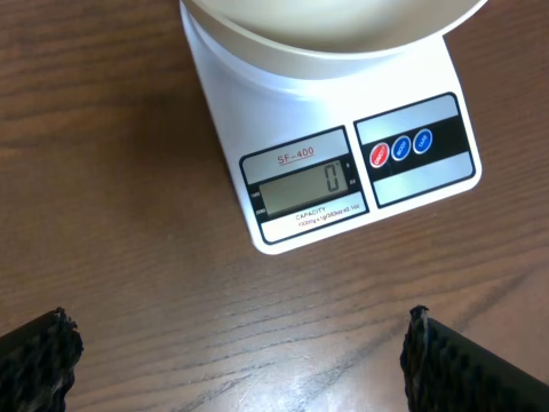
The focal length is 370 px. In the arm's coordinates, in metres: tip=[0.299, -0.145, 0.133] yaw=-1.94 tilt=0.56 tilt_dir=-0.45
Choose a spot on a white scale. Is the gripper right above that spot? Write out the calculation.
White scale: at (349, 148)
Where the gripper would land: (231, 283)
Offset right in the picture: about 0.070 m
Offset up in the picture: about 0.083 m
Picture right, in the arm's axes = (cos(yaw), sin(yaw)) = (cos(-1.94), sin(-1.94)) = (-0.361, -0.933)
Picture up, in the arm's axes = (-sin(yaw), cos(yaw)) = (0.933, -0.361)
Move = offset right * picture right + offset up * picture up = 0.070 * (-0.361, -0.933) + 0.083 * (0.933, -0.361) = (0.052, -0.095) m
New position = tip + move = (0.299, -0.145) + (0.052, -0.095) = (0.351, -0.240) m
Length of the move = sqrt(0.052^2 + (-0.095)^2) = 0.108 m
Lined up (within 0.02 m)? 0.108 >= 0.02, so no
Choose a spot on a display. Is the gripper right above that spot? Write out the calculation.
Display: at (313, 184)
Where the gripper would land: (231, 283)
Offset right in the picture: about 0.048 m
Offset up in the picture: about 0.061 m
Picture right, in the arm's axes = (cos(yaw), sin(yaw)) = (cos(-1.94), sin(-1.94)) = (-0.361, -0.933)
Picture up, in the arm's axes = (-sin(yaw), cos(yaw)) = (0.933, -0.361)
Move = offset right * picture right + offset up * picture up = 0.048 * (-0.361, -0.933) + 0.061 * (0.933, -0.361) = (0.040, -0.067) m
New position = tip + move = (0.299, -0.145) + (0.040, -0.067) = (0.339, -0.212) m
Length of the move = sqrt(0.040^2 + (-0.067)^2) = 0.078 m
Lined up (within 0.02 m)? 0.078 >= 0.02, so no
